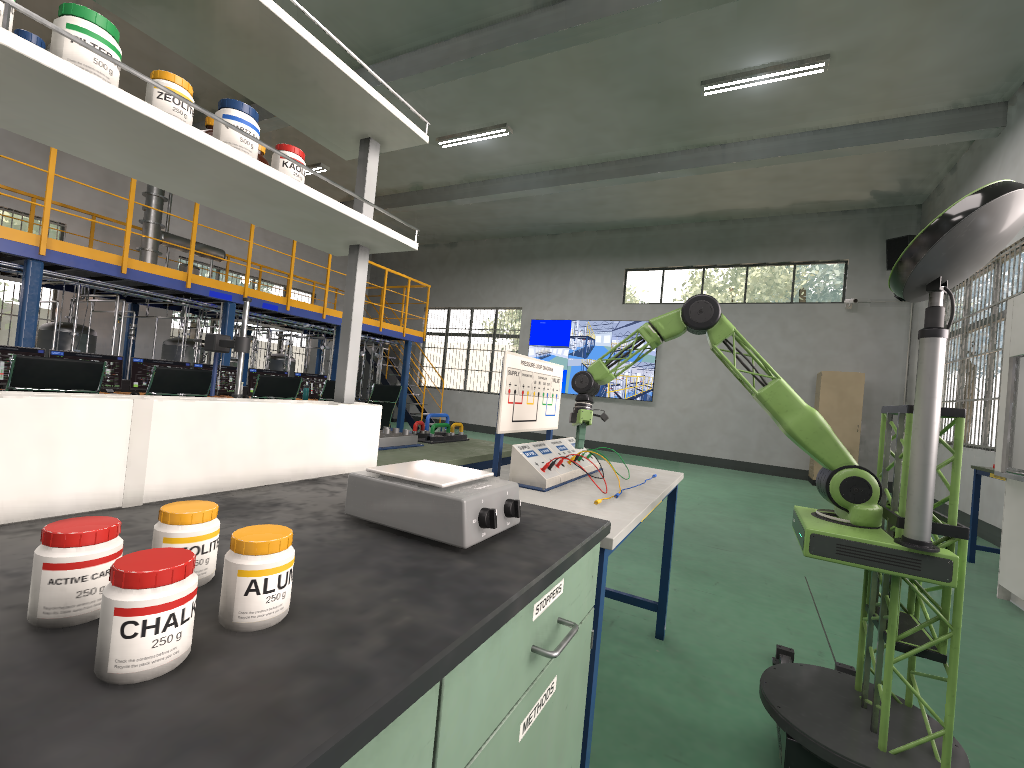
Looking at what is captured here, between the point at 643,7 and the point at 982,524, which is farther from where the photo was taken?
the point at 982,524

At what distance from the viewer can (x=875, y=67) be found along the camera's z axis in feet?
16.279

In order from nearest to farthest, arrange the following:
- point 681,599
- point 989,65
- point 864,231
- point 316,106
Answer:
point 316,106, point 681,599, point 989,65, point 864,231

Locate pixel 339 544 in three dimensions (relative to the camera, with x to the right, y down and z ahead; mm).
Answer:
(-272, 253, 718)

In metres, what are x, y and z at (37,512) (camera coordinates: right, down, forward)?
(-0.726, 0.197, 0.698)

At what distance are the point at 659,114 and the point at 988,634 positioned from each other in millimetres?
6188

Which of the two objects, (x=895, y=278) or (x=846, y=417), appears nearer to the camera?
(x=895, y=278)

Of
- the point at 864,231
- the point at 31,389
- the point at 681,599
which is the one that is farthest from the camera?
the point at 864,231

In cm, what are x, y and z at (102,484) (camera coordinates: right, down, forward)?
(-68.8, 16.9, 76.6)

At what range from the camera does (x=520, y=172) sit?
8.090 metres

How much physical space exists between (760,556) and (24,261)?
24.368 feet

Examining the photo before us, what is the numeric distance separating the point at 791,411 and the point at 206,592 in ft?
4.993

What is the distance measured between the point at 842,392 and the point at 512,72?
713.8 cm

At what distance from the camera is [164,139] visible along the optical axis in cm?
76.2

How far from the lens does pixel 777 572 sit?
10.770 ft

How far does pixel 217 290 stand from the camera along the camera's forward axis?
20.201 ft

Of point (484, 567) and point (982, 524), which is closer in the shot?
point (484, 567)

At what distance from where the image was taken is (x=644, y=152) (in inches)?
278.32

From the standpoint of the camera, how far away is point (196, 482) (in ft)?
2.946

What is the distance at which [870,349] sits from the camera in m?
8.064

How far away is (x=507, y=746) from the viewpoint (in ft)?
2.153

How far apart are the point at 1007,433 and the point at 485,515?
421.5cm

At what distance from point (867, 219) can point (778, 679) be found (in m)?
9.524
